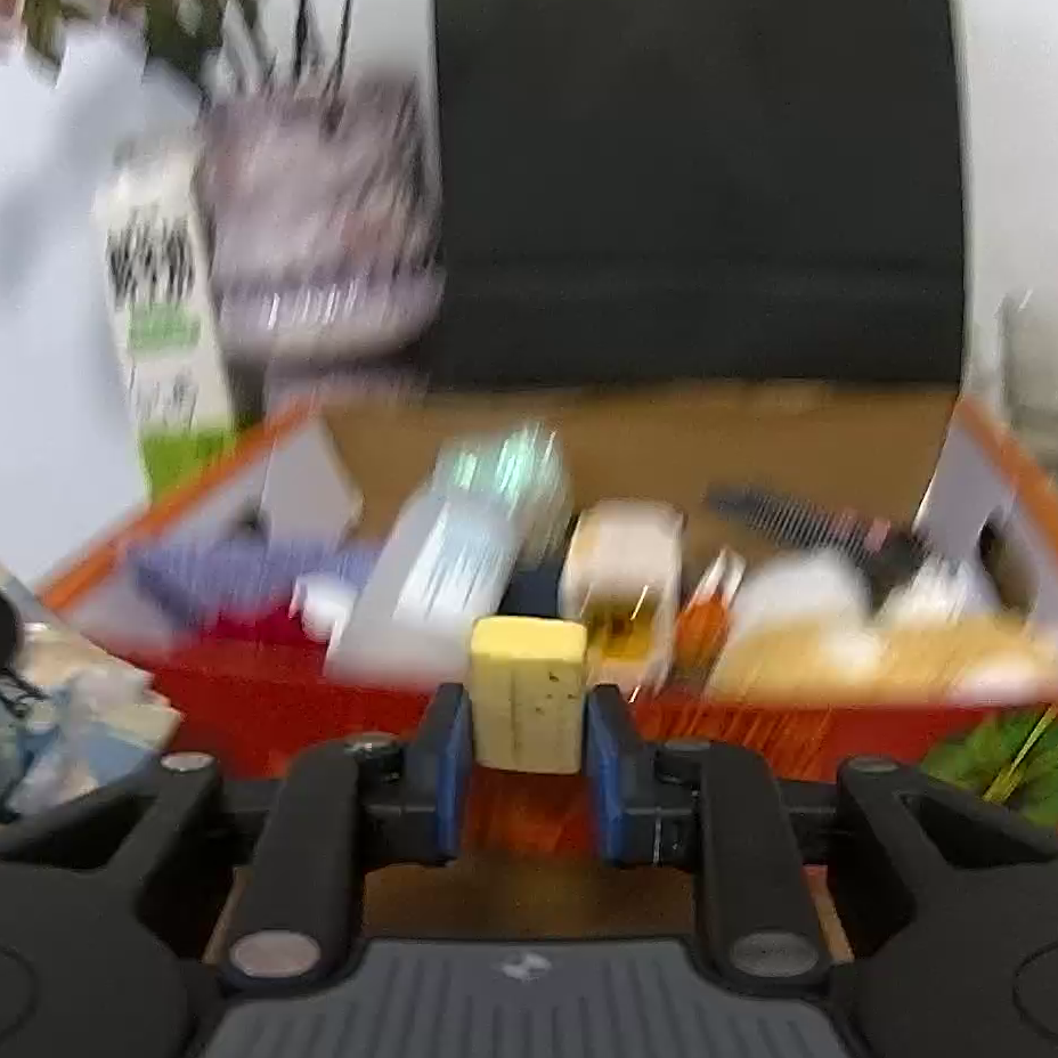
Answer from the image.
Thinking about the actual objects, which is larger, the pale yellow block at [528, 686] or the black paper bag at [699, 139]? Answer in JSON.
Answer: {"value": "black paper bag"}
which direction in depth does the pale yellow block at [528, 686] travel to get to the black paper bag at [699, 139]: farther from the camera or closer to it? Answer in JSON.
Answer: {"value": "farther"}
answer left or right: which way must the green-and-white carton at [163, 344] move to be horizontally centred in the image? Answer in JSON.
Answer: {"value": "right"}
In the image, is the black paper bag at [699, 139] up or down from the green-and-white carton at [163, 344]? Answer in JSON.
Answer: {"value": "up"}
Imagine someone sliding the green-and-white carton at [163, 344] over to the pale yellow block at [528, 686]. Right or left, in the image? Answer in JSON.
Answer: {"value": "right"}
